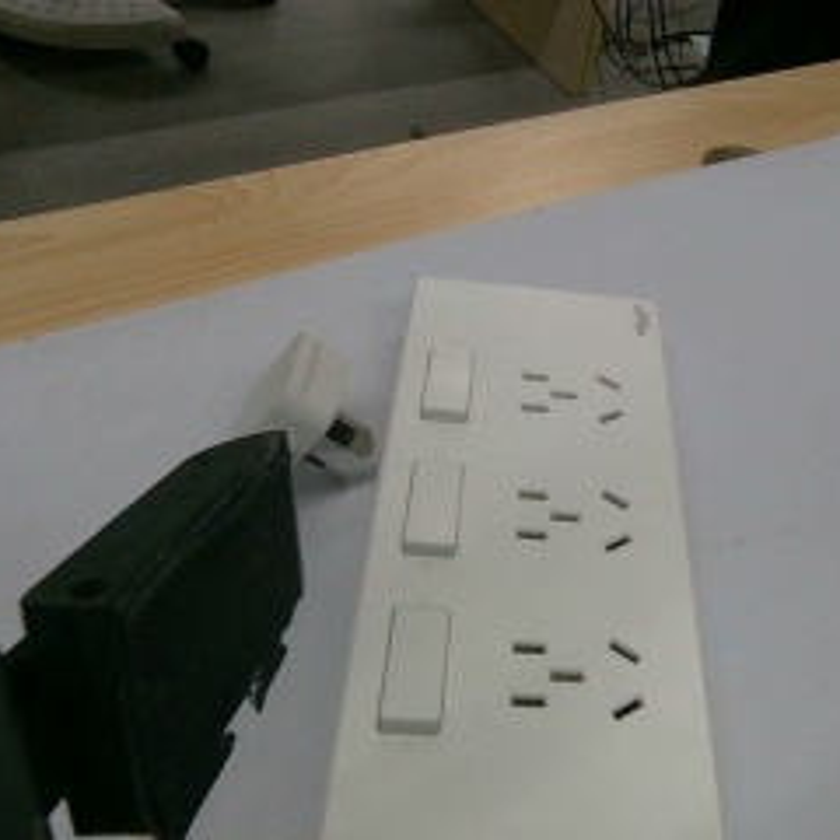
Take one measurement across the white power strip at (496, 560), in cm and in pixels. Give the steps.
True size ≈ 8.4 cm
Edges: (369, 560), (687, 560)
Size in the image = 687 - 369 = 318 px
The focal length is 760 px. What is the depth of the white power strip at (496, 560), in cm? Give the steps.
Distance = focal length · true size / size in the image = 760 · 8.4 / 318 = 20.1 cm
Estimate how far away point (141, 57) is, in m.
1.58
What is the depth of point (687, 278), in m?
0.32
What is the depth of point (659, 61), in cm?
174.3
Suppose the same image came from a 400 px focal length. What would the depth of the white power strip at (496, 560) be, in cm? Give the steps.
Distance = focal length · true size / size in the image = 400 · 8.4 / 318 = 10.6 cm
